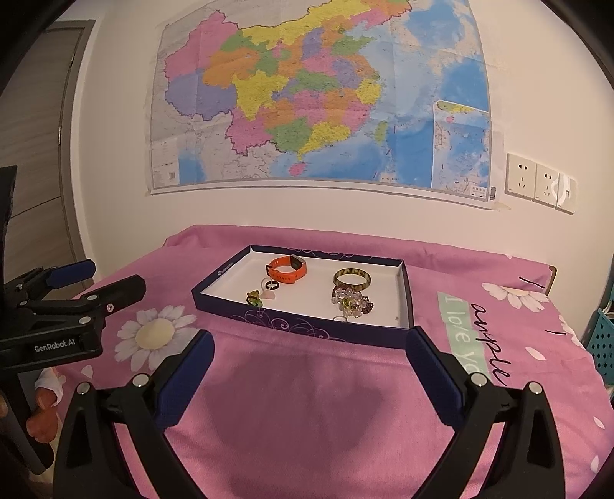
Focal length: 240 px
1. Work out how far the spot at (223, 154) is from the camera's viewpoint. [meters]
Around 0.507 meters.
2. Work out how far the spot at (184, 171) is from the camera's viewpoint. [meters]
Around 0.557 meters.
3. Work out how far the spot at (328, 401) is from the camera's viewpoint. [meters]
Around 0.195 meters.
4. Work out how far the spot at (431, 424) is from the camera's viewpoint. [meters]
Around 0.156 meters.
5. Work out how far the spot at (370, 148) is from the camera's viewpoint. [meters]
Around 0.417 meters.
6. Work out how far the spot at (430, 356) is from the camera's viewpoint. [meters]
Around 0.080 meters.
